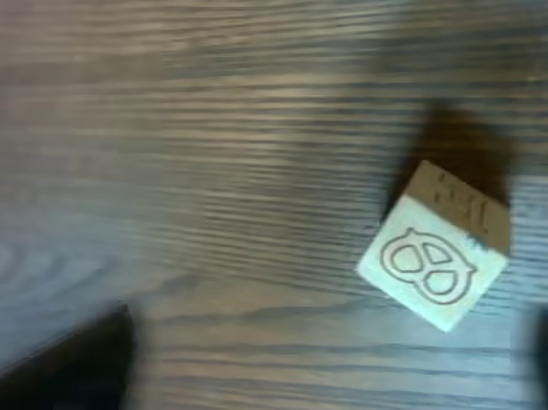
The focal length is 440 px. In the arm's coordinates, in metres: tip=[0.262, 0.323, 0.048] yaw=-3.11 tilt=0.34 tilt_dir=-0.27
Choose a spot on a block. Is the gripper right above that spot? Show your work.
Block: at (434, 261)
Spot straight below the gripper: (363, 263)
Gap right in the picture ≈ 0.018 m
Gap up in the picture ≈ 0.004 m
Picture right, in the arm's axes = (cos(yaw), sin(yaw)) = (cos(-3.11), sin(-3.11)) = (-1.000, -0.032)
Picture up, in the arm's axes = (-sin(yaw), cos(yaw)) = (0.032, -1.000)
Move = gap right · picture right + gap up · picture up = 0.018 · (-1.000, -0.032) + 0.004 · (0.032, -1.000) = (-0.018, -0.005) m
Goal = tip + move = (0.262, 0.323) + (-0.018, -0.005) = (0.244, 0.318) m
Length of the move = √((-0.018)² + (-0.005)²) = 0.019 m
Lined up (within 0.02 m)? 0.019 < 0.02, so yes
